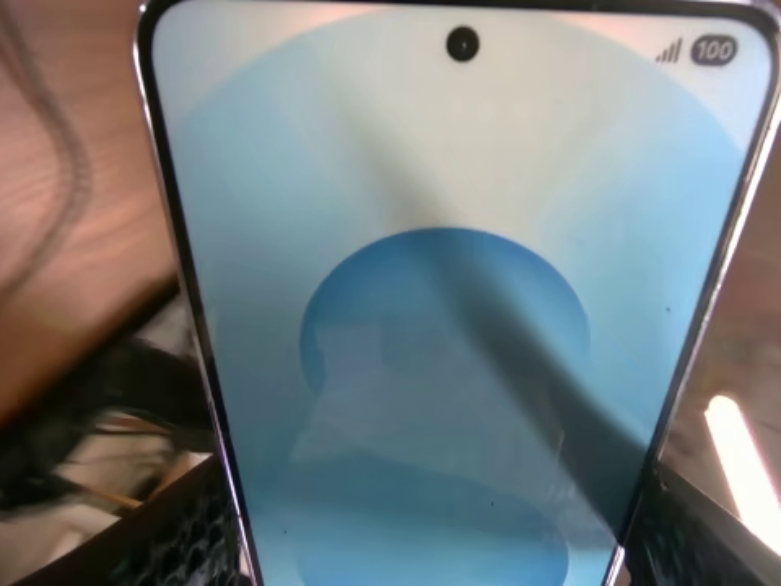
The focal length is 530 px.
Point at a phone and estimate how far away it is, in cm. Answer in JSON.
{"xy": [461, 171], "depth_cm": 6.5}
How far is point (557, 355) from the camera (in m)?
0.075
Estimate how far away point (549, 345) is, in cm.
7.5
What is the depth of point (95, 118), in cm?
34.8
